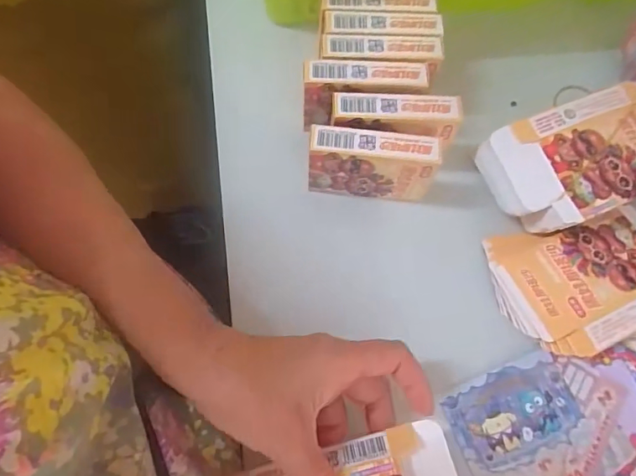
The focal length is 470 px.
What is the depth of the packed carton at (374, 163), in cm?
34.5
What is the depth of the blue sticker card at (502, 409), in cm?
31.6
